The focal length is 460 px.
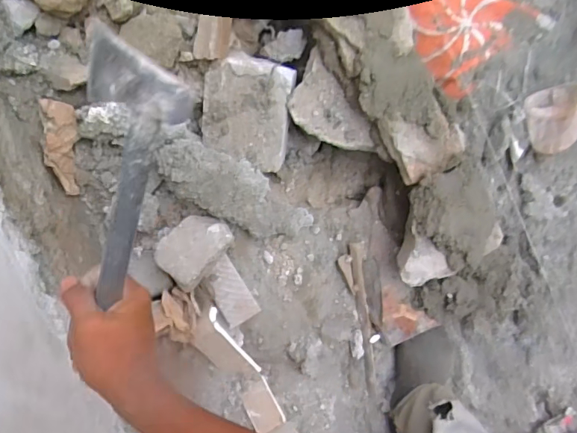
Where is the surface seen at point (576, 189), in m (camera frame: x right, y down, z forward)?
(0.443, -0.042, 0.717)

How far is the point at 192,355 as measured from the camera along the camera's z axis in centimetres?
75.1

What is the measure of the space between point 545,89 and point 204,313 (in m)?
0.611

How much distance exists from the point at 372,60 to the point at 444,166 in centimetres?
17.8

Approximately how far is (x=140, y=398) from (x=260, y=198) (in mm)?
422

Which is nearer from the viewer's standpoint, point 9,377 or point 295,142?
point 9,377

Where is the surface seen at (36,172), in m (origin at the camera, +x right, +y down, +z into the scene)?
(-0.363, -0.064, 0.658)

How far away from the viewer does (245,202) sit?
2.364 feet

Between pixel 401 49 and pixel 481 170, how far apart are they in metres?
0.234

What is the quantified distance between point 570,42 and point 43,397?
32.67 inches

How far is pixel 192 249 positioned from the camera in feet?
2.259

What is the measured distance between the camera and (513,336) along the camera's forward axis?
80.5cm

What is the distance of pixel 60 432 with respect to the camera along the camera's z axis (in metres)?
0.459

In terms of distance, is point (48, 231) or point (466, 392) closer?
point (48, 231)

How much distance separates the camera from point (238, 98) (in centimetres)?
72.3

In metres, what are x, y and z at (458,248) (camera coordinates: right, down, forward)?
(0.243, 0.045, 0.662)

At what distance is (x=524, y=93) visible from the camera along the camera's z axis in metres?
0.694

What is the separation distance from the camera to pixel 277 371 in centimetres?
80.7

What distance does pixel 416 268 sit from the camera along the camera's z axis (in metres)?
0.685

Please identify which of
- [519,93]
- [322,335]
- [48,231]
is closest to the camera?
[48,231]

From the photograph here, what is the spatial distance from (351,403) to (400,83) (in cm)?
56.7

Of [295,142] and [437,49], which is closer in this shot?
[437,49]

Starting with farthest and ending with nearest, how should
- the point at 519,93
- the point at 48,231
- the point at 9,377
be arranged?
the point at 519,93, the point at 48,231, the point at 9,377
